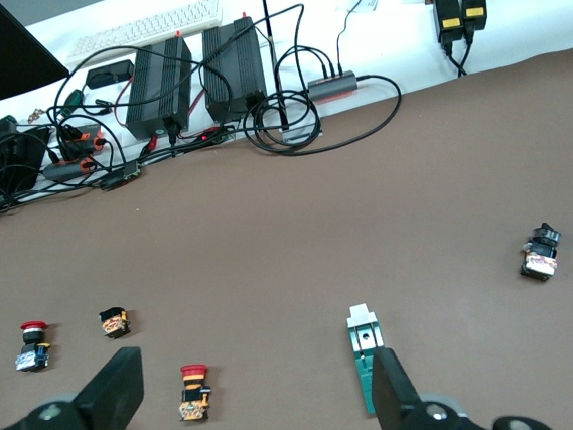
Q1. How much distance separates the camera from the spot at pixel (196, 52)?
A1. 0.935 m.

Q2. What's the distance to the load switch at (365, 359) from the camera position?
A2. 0.508 m.

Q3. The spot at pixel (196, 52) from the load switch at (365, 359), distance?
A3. 0.783 m.

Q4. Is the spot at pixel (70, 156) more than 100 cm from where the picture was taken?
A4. No.

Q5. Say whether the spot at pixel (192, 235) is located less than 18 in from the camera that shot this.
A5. No.

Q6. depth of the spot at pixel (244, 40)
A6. 0.853 m.

